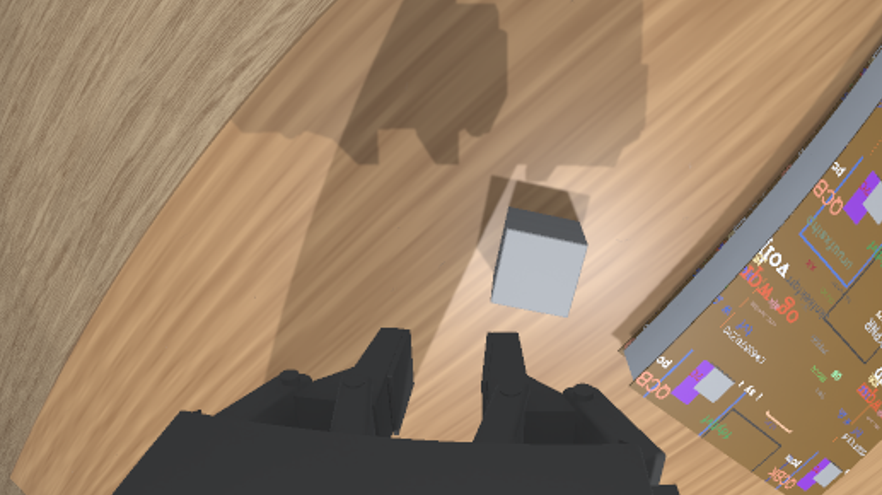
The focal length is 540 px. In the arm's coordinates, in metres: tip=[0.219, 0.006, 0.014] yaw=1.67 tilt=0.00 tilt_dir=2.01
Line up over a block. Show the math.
Block: at (538, 262)
Spot straight below the gripper: (475, 242)
Error right in the image ~ 0.025 m
Error up in the image ~ 0.003 m
Image right, in the arm's axes = (cos(yaw), sin(yaw)) = (cos(1.67), sin(1.67)) = (-0.099, 0.995)
Image up, in the arm's axes = (-sin(yaw), cos(yaw)) = (-0.995, -0.099)
Move = error right * image right + error up * image up = 0.025 * (-0.099, 0.995) + 0.003 * (-0.995, -0.099) = (-0.005, 0.025) m
New position = tip + move = (0.219, 0.006) + (-0.005, 0.025) = (0.214, 0.031) m
Distance to move = sqrt((-0.005)**2 + 0.025**2) = 0.025 m
Lined up before moving (within 0.02 m)? 0.025 >= 0.02, so no
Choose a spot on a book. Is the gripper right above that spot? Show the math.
Book: at (853, 268)
Spot straight below the gripper: (475, 242)
Error right in the image ~ 0.163 m
Error up in the image ~ 0.003 m
Image right, in the arm's axes = (cos(yaw), sin(yaw)) = (cos(1.67), sin(1.67)) = (-0.099, 0.995)
Image up, in the arm's axes = (-sin(yaw), cos(yaw)) = (-0.995, -0.099)
Move = error right * image right + error up * image up = 0.163 * (-0.099, 0.995) + 0.003 * (-0.995, -0.099) = (-0.019, 0.162) m
New position = tip + move = (0.219, 0.006) + (-0.019, 0.162) = (0.200, 0.168) m
Distance to move = sqrt((-0.019)**2 + 0.162**2) = 0.163 m
Lined up (within 0.02 m)? 0.163 >= 0.02, so no
